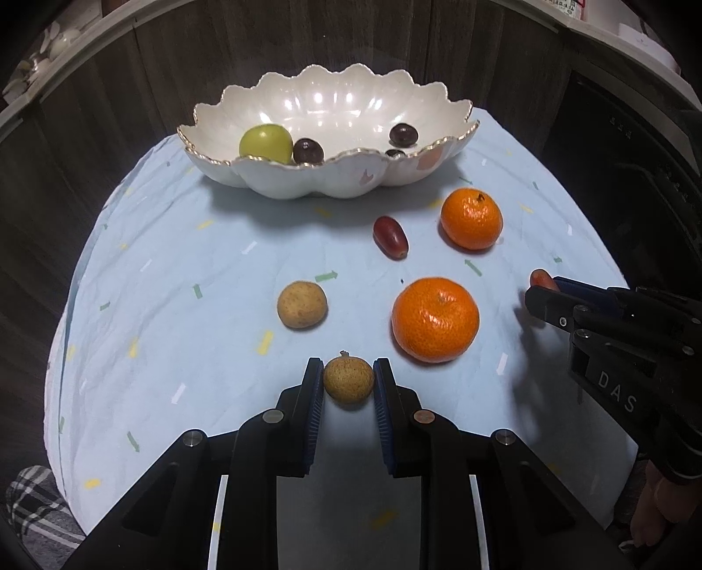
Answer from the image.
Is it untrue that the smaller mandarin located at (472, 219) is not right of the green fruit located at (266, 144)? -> yes
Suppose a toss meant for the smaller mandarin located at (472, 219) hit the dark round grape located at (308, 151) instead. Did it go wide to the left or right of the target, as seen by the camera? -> left
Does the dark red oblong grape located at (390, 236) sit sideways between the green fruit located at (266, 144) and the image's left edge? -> no
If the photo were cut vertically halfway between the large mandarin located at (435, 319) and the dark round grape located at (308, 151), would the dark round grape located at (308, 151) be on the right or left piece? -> left
